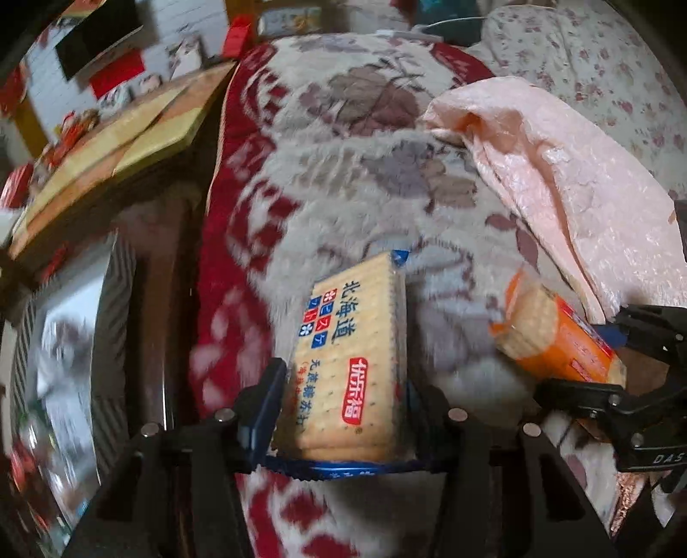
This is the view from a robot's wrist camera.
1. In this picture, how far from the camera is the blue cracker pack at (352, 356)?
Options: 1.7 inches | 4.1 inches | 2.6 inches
4.1 inches
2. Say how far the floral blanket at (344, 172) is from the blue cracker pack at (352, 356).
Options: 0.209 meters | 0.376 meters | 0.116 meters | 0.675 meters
0.209 meters
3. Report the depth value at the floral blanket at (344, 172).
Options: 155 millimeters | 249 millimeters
249 millimeters
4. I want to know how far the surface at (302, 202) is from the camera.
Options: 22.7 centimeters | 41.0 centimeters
22.7 centimeters
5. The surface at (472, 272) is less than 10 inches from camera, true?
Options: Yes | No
Yes
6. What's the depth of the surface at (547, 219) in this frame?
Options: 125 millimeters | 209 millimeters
209 millimeters
